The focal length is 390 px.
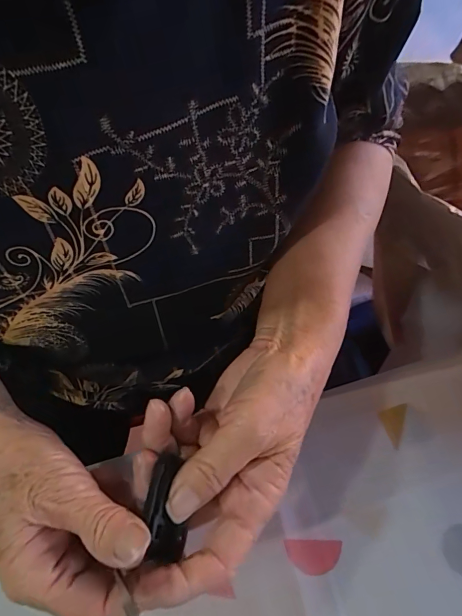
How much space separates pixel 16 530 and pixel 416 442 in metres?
0.268

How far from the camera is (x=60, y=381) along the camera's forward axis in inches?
13.69

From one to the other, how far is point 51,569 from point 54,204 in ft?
0.576

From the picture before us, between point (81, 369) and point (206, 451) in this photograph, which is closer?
point (206, 451)

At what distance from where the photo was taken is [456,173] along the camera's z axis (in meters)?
0.536

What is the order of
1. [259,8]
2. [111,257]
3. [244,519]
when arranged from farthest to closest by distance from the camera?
[111,257]
[244,519]
[259,8]

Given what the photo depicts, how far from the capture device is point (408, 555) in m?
0.268

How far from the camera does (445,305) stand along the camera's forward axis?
15.03 inches

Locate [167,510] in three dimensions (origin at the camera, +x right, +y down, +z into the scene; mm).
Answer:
(-32, 100, 193)

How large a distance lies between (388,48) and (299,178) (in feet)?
0.277

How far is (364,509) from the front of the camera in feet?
0.915

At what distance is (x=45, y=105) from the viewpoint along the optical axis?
163 mm

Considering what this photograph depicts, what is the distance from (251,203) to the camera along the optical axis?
24.1 centimetres

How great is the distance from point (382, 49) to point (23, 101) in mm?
190

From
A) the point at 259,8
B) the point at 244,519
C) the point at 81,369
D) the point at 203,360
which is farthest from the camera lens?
the point at 203,360

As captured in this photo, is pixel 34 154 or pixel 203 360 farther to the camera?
pixel 203 360

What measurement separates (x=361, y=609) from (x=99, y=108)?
32.4 centimetres

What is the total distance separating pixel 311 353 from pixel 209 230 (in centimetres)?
9.7

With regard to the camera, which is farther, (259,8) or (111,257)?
(111,257)

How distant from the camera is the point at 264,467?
200 mm

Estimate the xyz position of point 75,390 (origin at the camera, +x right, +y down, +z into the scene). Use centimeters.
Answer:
(-14.0, 7.4, 35.4)

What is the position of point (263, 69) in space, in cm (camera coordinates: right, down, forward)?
(1.5, -11.4, 18.7)

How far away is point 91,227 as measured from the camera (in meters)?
0.218
